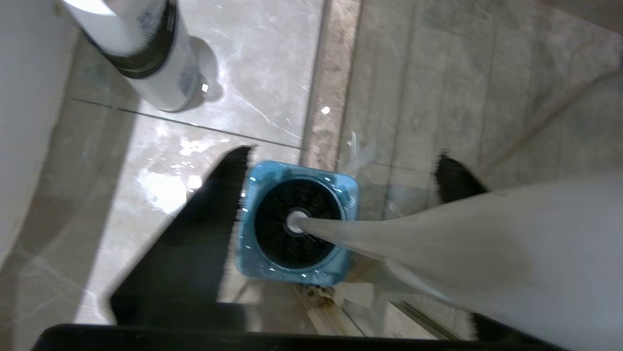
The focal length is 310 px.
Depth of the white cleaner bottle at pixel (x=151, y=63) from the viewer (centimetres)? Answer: roughly 28.5 centimetres
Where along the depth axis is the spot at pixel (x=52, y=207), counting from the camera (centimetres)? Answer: roughly 37.9 centimetres
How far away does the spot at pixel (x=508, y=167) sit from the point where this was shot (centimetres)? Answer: roughly 49.8 centimetres
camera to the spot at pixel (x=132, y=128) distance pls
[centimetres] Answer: roughly 40.5 centimetres
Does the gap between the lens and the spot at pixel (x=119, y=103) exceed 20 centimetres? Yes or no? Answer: yes
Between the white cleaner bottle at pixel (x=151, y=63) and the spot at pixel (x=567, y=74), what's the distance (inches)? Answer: roughly 25.7 inches
